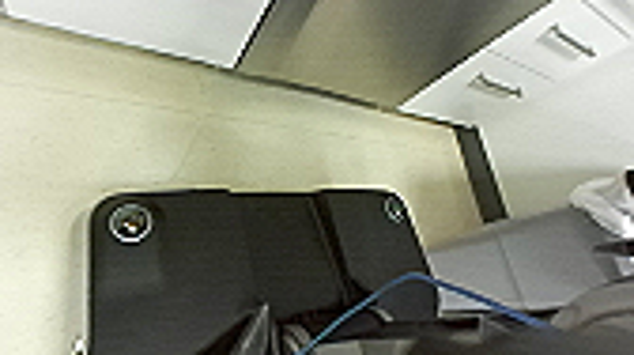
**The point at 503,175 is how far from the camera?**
1408 millimeters

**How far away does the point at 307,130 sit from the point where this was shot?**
1125 millimeters

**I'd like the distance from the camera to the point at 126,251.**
479 millimeters

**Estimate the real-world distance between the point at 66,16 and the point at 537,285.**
1244 millimeters

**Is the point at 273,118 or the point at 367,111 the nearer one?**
the point at 273,118

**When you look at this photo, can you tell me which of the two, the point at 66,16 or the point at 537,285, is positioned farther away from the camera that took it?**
the point at 537,285

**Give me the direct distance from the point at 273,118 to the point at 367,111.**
433 millimeters

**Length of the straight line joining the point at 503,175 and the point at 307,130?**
861 millimeters

